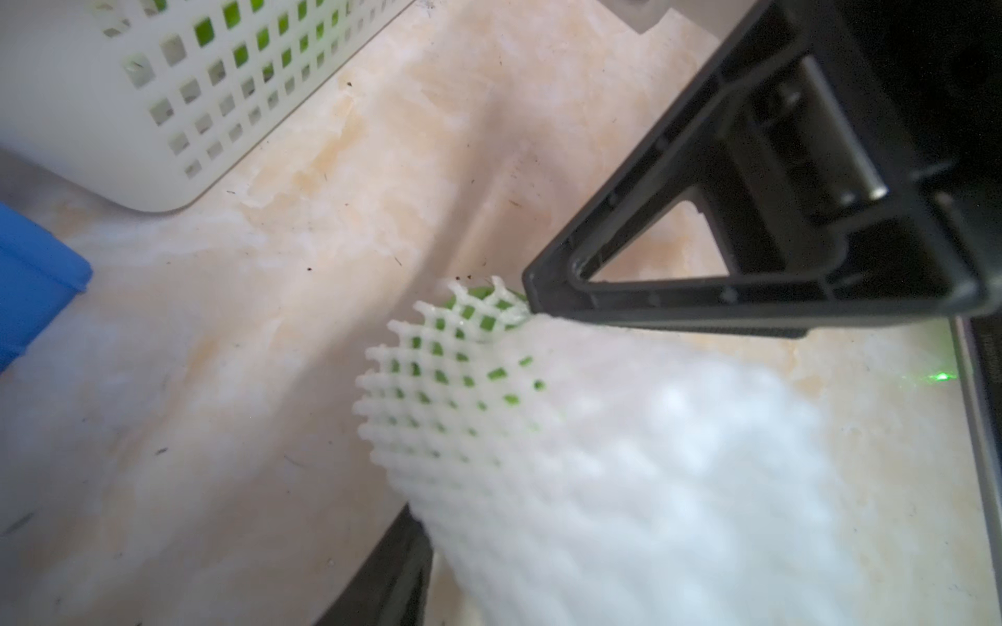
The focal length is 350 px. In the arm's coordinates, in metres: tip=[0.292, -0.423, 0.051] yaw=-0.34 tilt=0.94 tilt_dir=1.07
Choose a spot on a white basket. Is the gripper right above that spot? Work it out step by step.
White basket: pixel (144, 89)
Spot straight below the gripper: (485, 504)
Error right in the picture ≈ -0.106 m
Error up in the picture ≈ 0.097 m
Picture right, in the arm's axes = (cos(yaw), sin(yaw)) = (cos(-0.34), sin(-0.34)) = (0.943, -0.333)
Picture up, in the arm's axes = (-sin(yaw), cos(yaw)) = (0.333, 0.943)
Move = error right * picture right + error up * picture up = -0.106 * (0.943, -0.333) + 0.097 * (0.333, 0.943) = (-0.068, 0.127) m
New position = tip + move = (0.292, -0.423) + (-0.068, 0.127) = (0.224, -0.296) m
Length of the move = sqrt((-0.068)^2 + 0.127^2) = 0.144 m
Lined up (within 0.02 m)? 0.144 >= 0.02, so no
